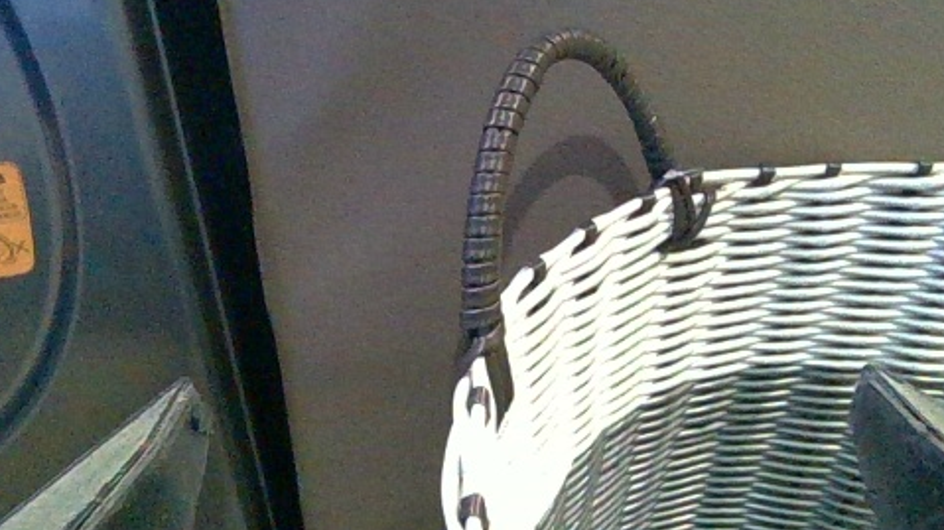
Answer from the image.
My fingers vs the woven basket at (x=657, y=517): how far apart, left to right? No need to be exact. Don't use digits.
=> Right by ten centimetres
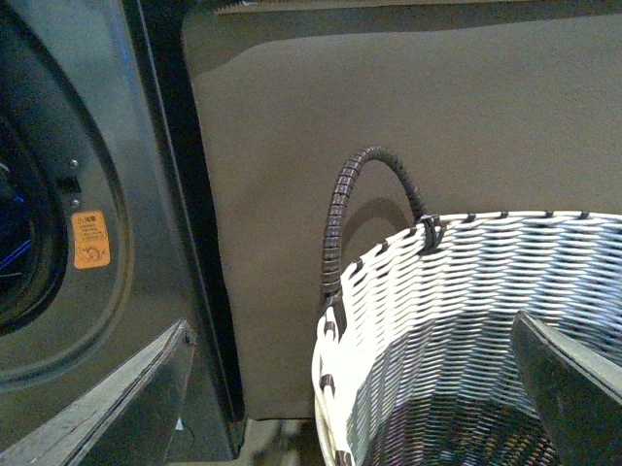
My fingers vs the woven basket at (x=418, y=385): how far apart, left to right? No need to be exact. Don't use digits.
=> Right by eleven centimetres
